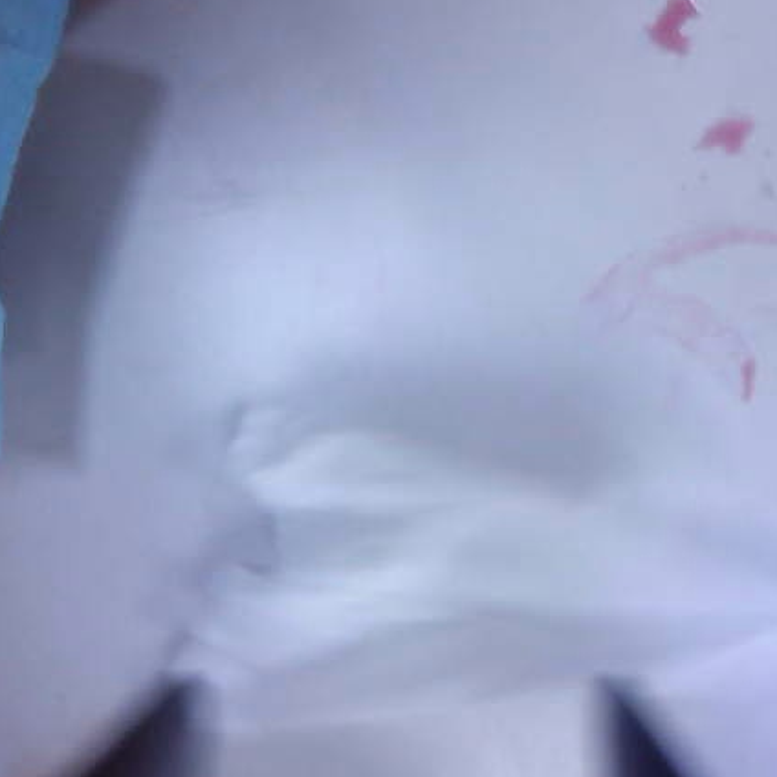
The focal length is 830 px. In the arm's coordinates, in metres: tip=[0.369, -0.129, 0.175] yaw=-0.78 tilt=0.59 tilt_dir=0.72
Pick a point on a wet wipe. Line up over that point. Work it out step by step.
Wet wipe: at (481, 600)
Spot straight below the gripper: (417, 523)
Gap right in the picture ~ 0.020 m
Gap up in the picture ~ -0.023 m
Picture right, in the arm's axes = (cos(yaw), sin(yaw)) = (cos(-0.78), sin(-0.78)) = (0.711, -0.703)
Picture up, in the arm's axes = (-sin(yaw), cos(yaw)) = (0.703, 0.711)
Move = gap right * picture right + gap up * picture up = 0.020 * (0.711, -0.703) + (-0.023) * (0.703, 0.711) = (-0.002, -0.030) m
Target = tip + move = (0.369, -0.129) + (-0.002, -0.030) = (0.367, -0.159) m
Distance to move = sqrt((-0.002)**2 + (-0.030)**2) = 0.030 m
Lined up to begin with (within 0.02 m)? 0.030 >= 0.02, so no
